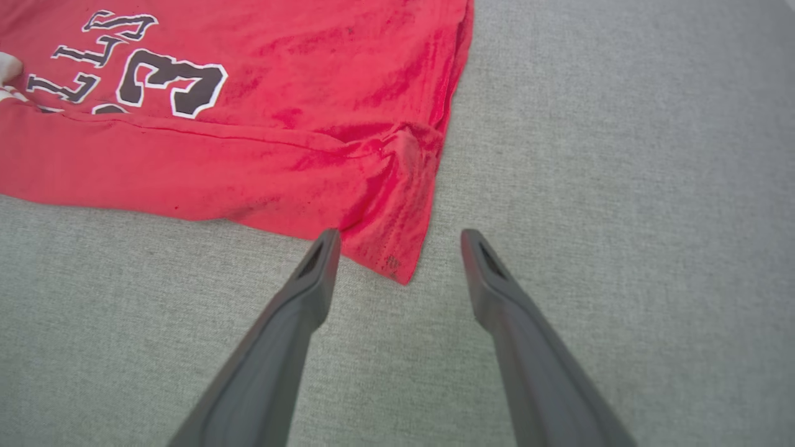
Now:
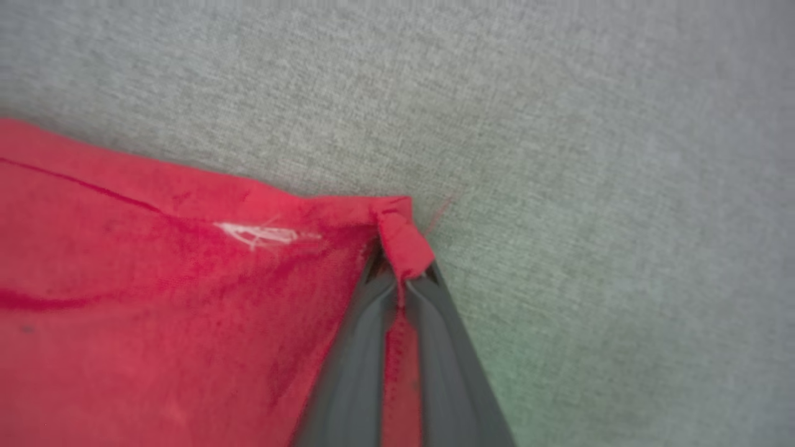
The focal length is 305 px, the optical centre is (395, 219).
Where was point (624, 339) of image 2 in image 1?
[581, 90]
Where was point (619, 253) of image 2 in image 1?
[559, 56]
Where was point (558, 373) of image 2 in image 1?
[549, 108]
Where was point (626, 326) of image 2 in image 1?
[580, 84]
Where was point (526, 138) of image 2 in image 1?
[492, 23]
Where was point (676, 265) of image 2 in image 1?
[596, 57]
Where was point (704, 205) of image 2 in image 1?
[601, 33]
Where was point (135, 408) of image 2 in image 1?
[341, 140]
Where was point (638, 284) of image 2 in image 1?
[577, 66]
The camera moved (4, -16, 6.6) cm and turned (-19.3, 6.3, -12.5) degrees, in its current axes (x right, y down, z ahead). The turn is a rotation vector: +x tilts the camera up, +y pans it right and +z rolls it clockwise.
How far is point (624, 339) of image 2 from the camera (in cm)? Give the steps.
Match in image 1: (581, 90)
Lens distortion: small
Corrected for the turn = (581, 90) rotated by (19.3, -6.3, 12.5) degrees = (607, 10)
Shift in y = 10 − 339 = -329 px
Pixels from centre = 10 − 219 = -209 px
Depth = (focal length × move down − pixels from centre × move ahead) ÷ shift = (305 × (-16) − (-209) × 6.6) ÷ (-329) = (-4880 − (-1379.4)) ÷ (-329) = -3500.6 ÷ (-329) = 10.6 cm
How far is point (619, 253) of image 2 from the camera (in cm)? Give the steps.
Match in image 1: (559, 56)
Lens distortion: small
Corrected for the turn = (559, 56) rotated by (19.3, -6.3, 12.5) degrees = (602, -43)
Shift in y = -43 − 253 = -296 px
Pixels from centre = -43 − 219 = -262 px
Depth = (focal length × move down − pixels from centre × move ahead) ÷ shift = (305 × (-16) − (-262) × 6.6) ÷ (-296) = (-4880 − (-1729.2)) ÷ (-296) = -3150.8 ÷ (-296) = 10.6 cm
